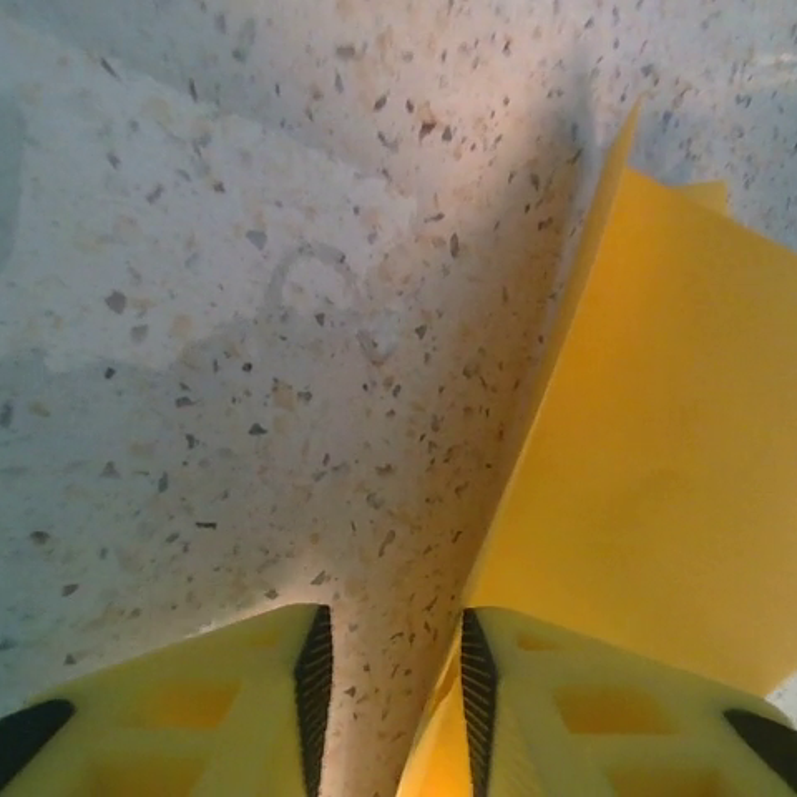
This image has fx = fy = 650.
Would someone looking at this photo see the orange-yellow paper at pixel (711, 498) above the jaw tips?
yes
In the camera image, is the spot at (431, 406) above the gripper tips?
yes
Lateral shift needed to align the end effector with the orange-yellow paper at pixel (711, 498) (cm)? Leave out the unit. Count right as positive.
6.5
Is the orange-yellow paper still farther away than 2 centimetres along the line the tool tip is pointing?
yes
